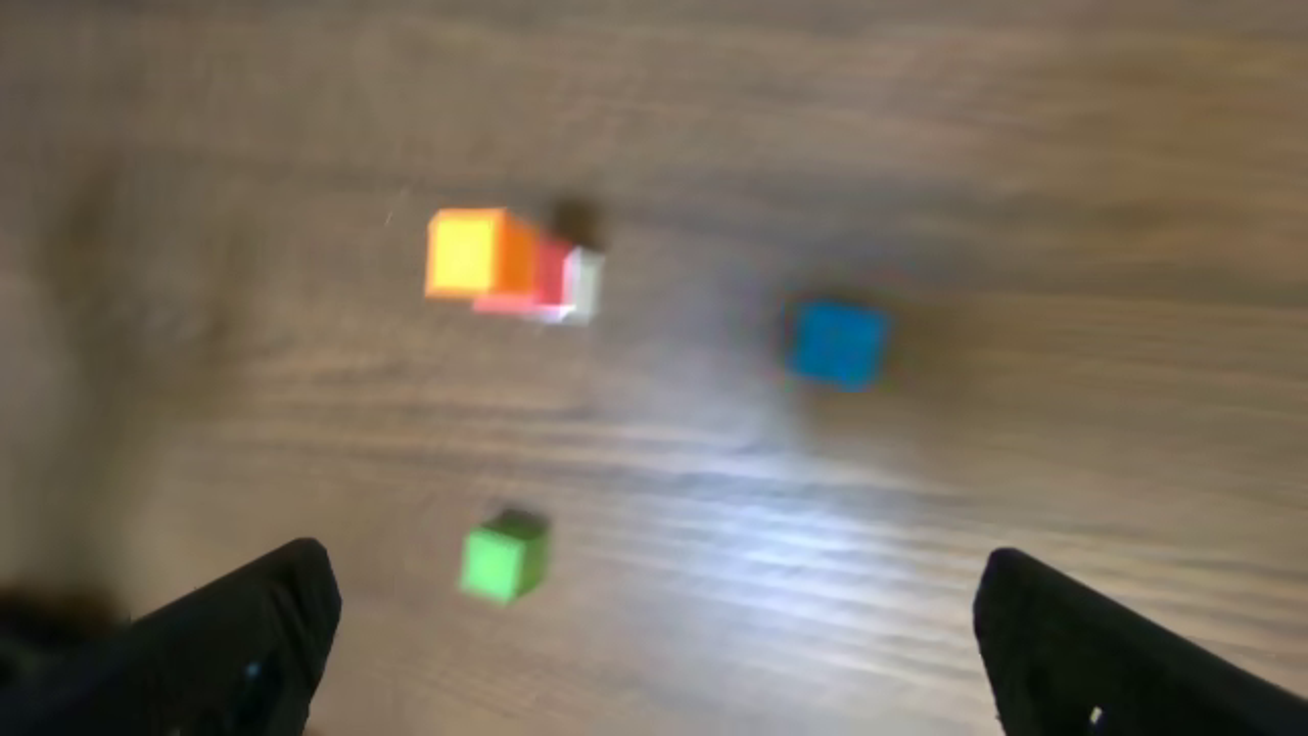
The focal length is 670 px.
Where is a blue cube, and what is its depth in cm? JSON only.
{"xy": [838, 342], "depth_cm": 25.2}
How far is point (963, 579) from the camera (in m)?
0.246
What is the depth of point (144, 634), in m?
0.069
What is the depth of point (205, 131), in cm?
38.2
